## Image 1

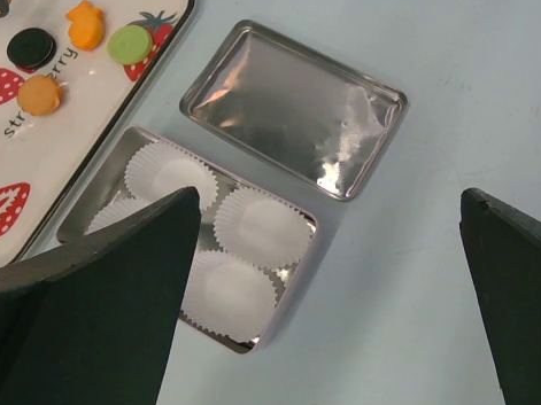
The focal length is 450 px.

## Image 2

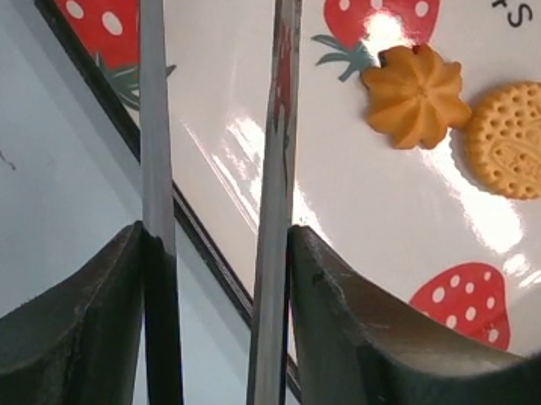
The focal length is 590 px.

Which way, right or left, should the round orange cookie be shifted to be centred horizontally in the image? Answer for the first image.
right
